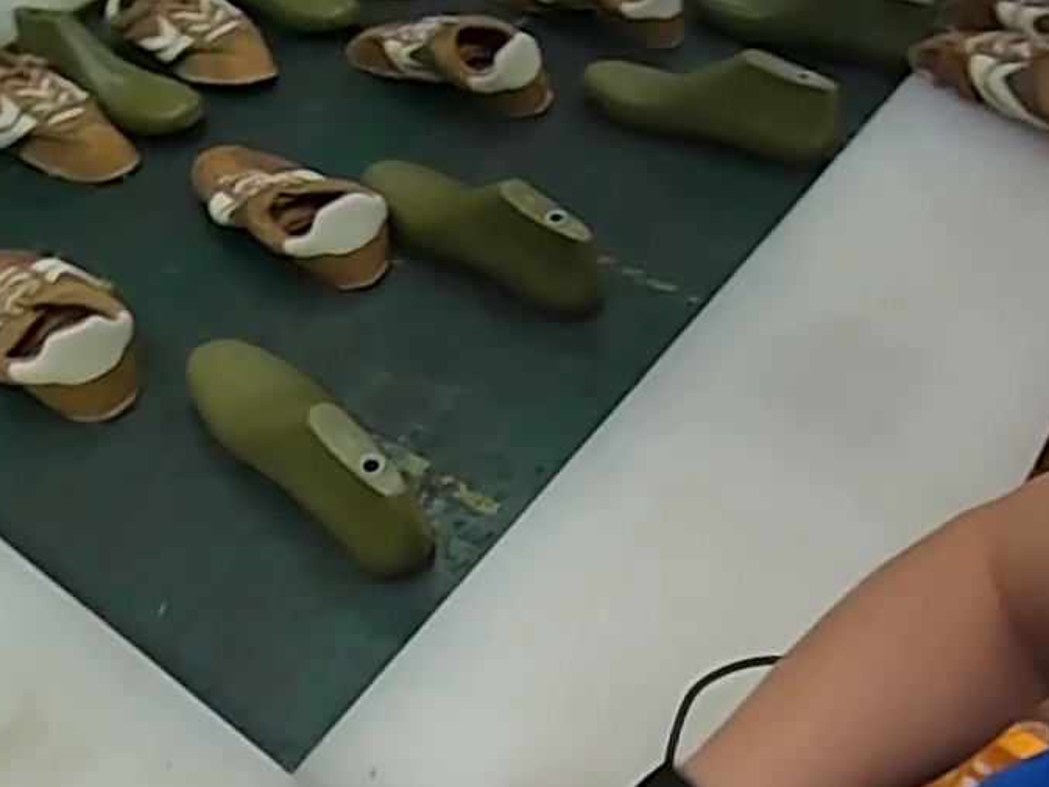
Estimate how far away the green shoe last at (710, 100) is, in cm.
105.0
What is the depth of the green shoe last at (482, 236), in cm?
90.6
